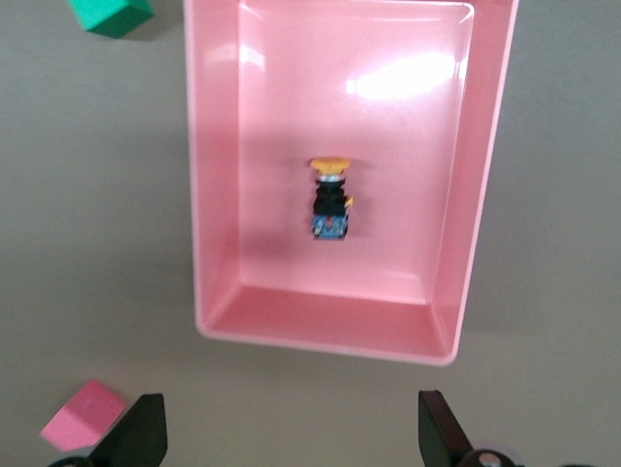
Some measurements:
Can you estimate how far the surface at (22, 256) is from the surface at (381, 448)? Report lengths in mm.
511 mm

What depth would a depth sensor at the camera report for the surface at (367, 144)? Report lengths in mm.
433 mm

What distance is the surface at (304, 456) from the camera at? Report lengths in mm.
562 mm

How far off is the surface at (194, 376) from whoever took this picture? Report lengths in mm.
552 mm

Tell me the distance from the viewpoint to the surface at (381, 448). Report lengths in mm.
539 mm

